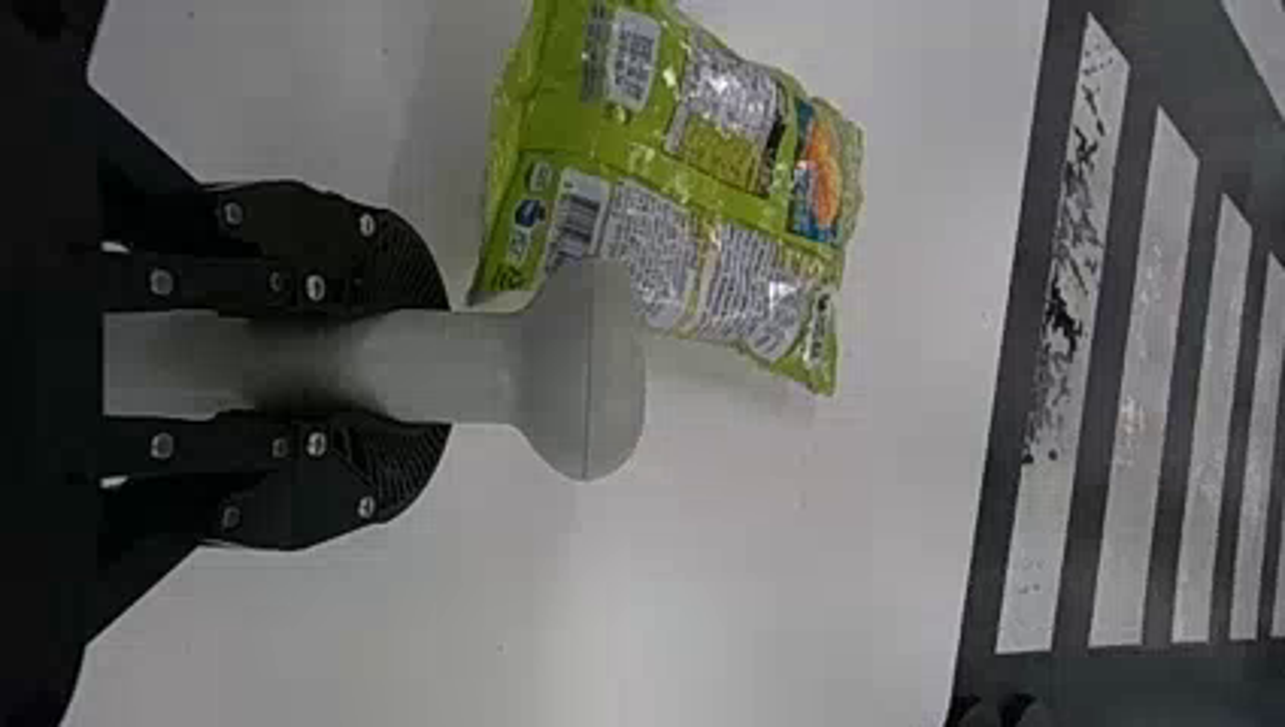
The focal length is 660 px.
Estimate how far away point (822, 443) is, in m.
0.427
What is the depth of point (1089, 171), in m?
2.392
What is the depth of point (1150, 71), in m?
2.695
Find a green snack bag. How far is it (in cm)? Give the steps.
Pixel: (677, 168)
Opposite edges: (645, 315), (718, 39)
Size in pixels = √((718 - 645)² + (315 - 39)²) = 285 px
Actual size ≈ 12.9 cm
Depth = focal length × actual size / size in pixels = 660 × 12.9 / 285 = 29.9 cm
